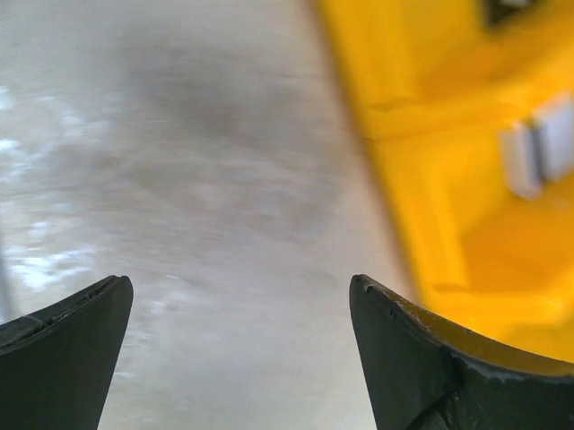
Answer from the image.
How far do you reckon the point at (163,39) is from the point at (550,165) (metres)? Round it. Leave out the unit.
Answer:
0.29
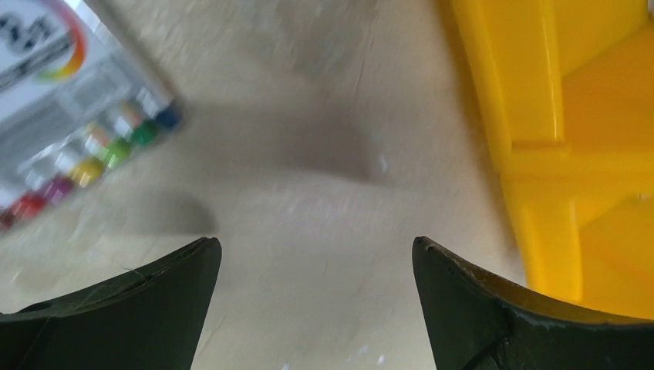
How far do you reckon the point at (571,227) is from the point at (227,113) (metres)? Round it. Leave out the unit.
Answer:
0.17
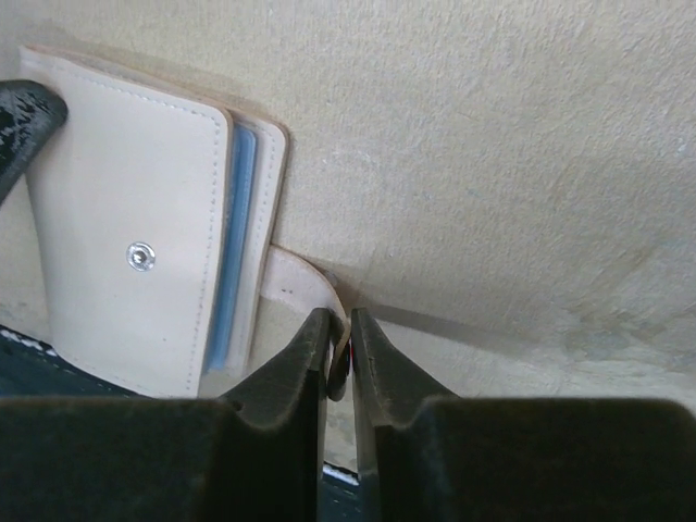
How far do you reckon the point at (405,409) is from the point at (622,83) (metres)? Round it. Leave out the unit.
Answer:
0.08
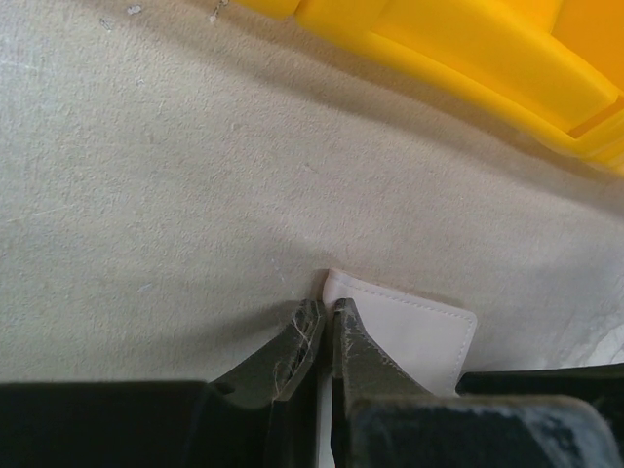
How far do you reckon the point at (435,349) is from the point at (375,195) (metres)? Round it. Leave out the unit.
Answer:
0.08
